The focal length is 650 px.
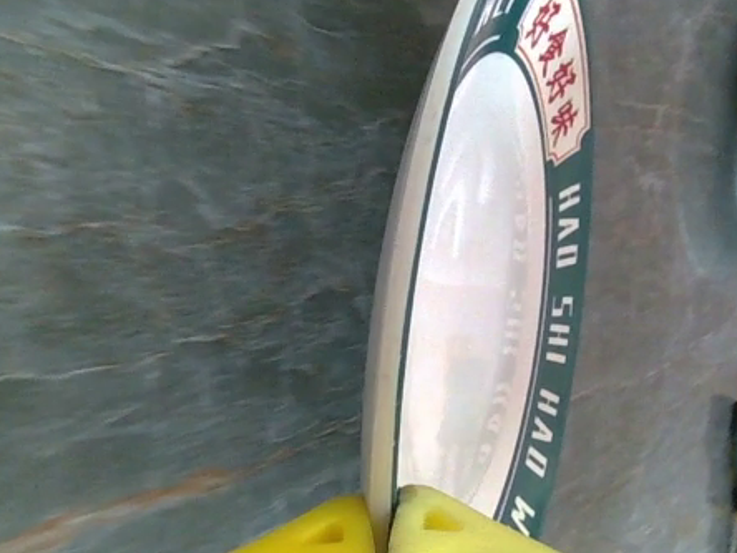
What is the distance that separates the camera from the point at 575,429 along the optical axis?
25.9cm

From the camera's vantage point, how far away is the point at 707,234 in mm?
337

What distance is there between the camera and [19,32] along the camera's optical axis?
107 millimetres

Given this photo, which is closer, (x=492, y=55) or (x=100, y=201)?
(x=100, y=201)

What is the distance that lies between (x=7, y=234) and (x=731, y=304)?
1.272ft

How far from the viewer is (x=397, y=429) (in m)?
0.085

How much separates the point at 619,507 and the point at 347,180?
0.230 m

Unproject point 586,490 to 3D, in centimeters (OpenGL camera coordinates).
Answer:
(9.4, -9.2, -27.5)

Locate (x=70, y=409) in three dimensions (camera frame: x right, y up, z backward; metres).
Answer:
(-0.055, -0.024, -0.120)

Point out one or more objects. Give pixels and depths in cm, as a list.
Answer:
- green-rimmed plate (477, 268): 18.1 cm
- mottled grey countertop (113, 218): 12.2 cm

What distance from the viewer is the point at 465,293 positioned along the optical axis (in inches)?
7.05

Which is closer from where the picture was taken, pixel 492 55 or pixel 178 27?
pixel 178 27

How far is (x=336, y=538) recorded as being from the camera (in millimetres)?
78

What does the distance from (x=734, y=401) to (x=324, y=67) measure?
377mm

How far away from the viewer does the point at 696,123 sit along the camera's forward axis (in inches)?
12.18

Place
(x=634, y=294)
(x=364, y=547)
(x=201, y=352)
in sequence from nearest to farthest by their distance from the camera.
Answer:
(x=364, y=547) < (x=201, y=352) < (x=634, y=294)

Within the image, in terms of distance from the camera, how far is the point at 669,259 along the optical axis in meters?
0.305
